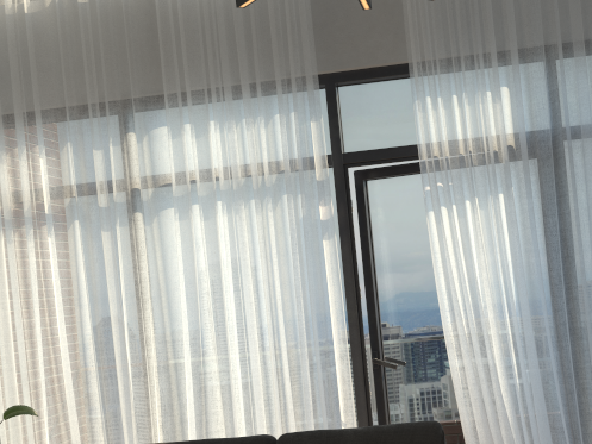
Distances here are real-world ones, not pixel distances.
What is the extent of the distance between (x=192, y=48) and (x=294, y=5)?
0.60 metres

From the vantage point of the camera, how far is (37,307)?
5.82 m

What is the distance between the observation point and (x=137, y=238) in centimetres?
589

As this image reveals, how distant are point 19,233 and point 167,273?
882mm

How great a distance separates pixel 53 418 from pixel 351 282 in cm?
179

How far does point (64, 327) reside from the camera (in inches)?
229

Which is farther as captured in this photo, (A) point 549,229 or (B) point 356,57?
(B) point 356,57

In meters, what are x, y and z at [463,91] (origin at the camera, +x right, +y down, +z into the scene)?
(0.88, -0.69, 5.58)

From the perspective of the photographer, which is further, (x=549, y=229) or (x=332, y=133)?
(x=332, y=133)

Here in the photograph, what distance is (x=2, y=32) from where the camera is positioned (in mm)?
6094

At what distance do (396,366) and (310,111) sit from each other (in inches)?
57.9

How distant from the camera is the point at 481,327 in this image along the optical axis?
5.24 metres

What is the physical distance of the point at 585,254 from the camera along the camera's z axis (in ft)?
17.6

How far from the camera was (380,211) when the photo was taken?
5984 millimetres

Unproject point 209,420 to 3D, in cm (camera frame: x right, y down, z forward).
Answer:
(-47, 109, 573)

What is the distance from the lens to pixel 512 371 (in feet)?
17.2

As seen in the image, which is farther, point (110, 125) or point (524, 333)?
point (110, 125)

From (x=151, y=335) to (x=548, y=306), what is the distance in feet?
6.93

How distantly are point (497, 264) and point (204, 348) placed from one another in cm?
165

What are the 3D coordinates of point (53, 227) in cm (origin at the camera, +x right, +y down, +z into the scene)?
(-132, 4, 583)

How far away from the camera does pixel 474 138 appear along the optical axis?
213 inches
